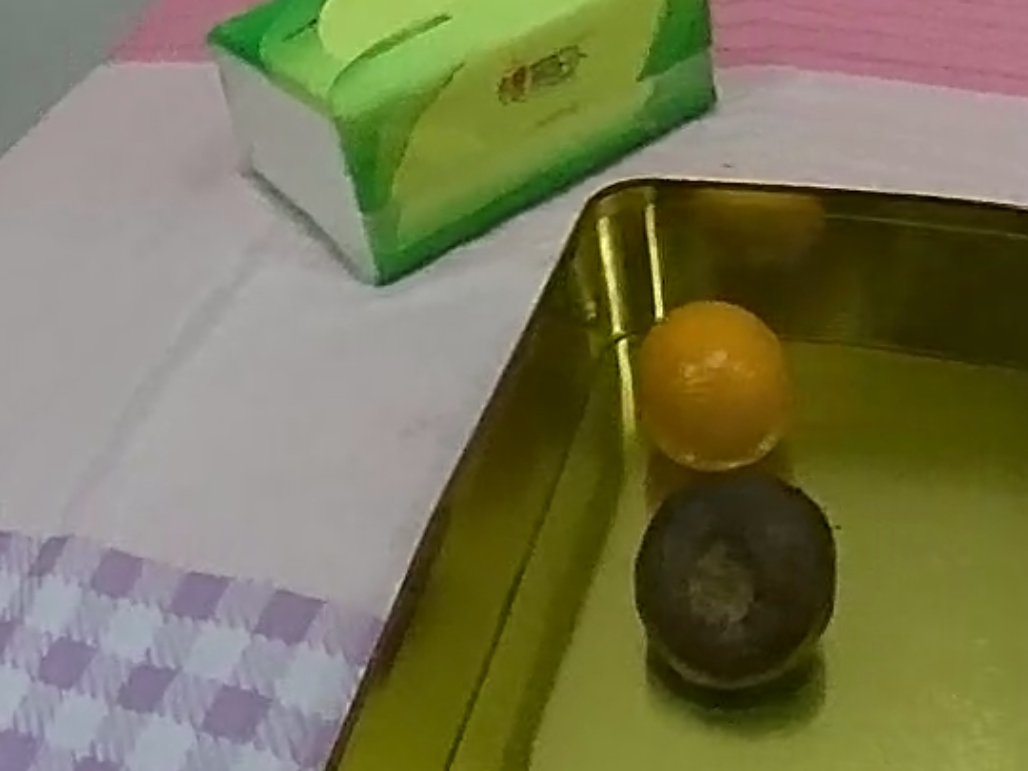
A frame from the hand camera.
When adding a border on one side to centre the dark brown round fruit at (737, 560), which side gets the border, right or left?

right

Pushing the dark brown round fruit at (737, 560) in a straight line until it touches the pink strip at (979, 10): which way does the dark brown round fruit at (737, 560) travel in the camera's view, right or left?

right

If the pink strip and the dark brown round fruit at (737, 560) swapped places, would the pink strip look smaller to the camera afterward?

no

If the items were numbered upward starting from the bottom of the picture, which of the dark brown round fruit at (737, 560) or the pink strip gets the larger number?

the pink strip

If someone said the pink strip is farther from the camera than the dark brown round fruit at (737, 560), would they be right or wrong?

right

